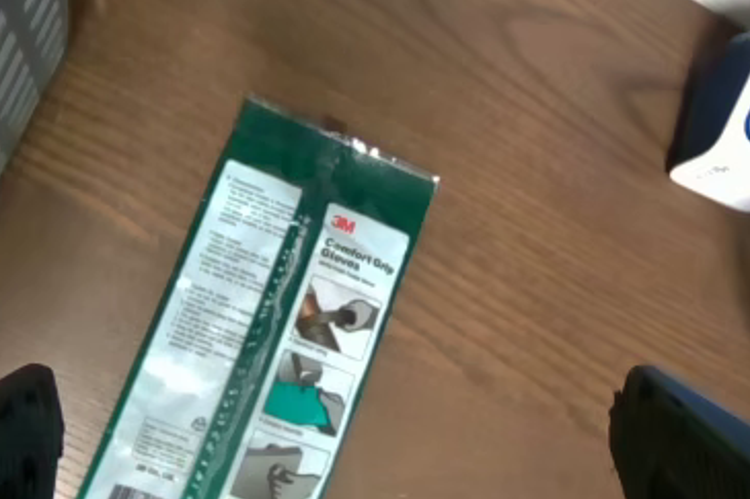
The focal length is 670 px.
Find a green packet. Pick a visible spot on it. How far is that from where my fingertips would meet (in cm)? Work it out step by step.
Where the fingertips would meet: at (327, 400), depth ≈ 9.5 cm
Green packet: at (241, 393), depth ≈ 39.6 cm
Ahead = object depth − fingertip depth = 39.6 − 9.5 = 30.1 cm
Right of the fingertips ≈ -5.4 cm
Down from the fingertips ≈ 10.2 cm
Straight-line distance = √(ahead² + right² + down²) = √(30.1² + (-5.4)² + 10.2²) = 32.2 cm
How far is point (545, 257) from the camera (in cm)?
47.7
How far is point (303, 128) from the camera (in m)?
0.444
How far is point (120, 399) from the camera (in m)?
0.388
